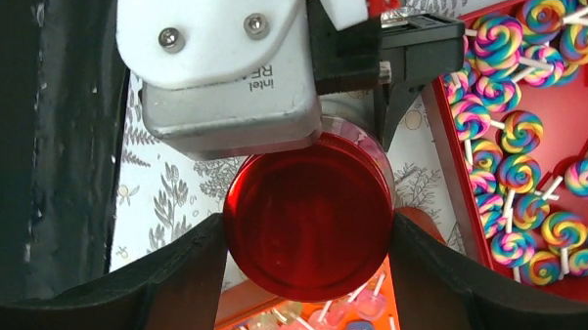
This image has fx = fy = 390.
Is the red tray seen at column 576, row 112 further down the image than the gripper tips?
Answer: no
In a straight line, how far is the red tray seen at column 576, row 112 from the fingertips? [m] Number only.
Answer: 0.196
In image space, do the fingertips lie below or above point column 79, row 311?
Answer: above
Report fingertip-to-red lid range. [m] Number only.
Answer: 0.020
